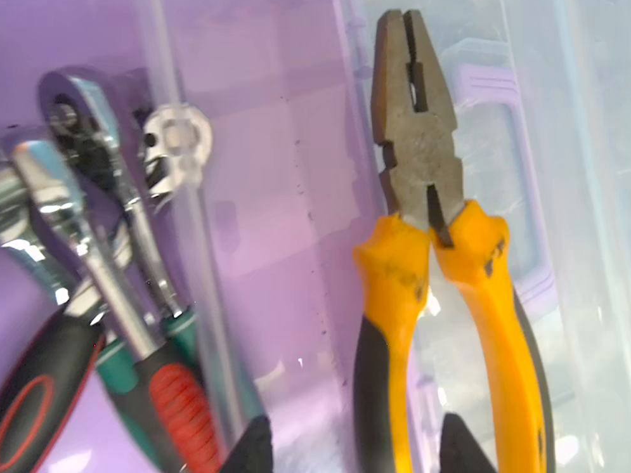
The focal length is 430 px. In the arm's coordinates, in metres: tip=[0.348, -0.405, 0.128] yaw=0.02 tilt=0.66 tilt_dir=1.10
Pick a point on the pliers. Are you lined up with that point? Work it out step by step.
Pliers: at (432, 218)
Going straight down, the gripper lands at: (271, 343)
Gap right in the picture ~ 0.032 m
Gap up in the picture ~ 0.048 m
Picture right, in the arm's axes = (cos(yaw), sin(yaw)) = (cos(0.02), sin(0.02)) = (1.000, 0.020)
Picture up, in the arm's axes = (-sin(yaw), cos(yaw)) = (-0.020, 1.000)
Move = gap right * picture right + gap up * picture up = 0.032 * (1.000, 0.020) + 0.048 * (-0.020, 1.000) = (0.031, 0.049) m
New position = tip + move = (0.348, -0.405) + (0.031, 0.049) = (0.379, -0.356) m
Length of the move = sqrt(0.031**2 + 0.049**2) = 0.058 m
Lined up (within 0.02 m)? 0.058 >= 0.02, so no
